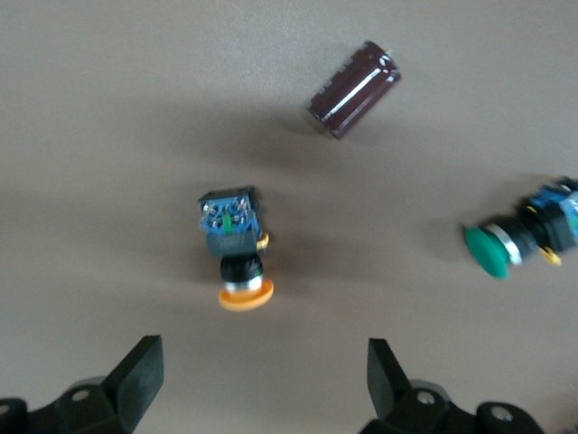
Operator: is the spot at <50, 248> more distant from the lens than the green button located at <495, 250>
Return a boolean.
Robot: true
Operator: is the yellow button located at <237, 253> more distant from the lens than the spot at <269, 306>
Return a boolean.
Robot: false
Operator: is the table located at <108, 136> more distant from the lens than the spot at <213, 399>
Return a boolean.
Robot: false
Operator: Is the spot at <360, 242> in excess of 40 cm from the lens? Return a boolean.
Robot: false
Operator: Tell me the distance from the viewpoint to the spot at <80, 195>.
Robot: 24.8 cm
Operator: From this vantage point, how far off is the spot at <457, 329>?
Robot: 27.7 cm
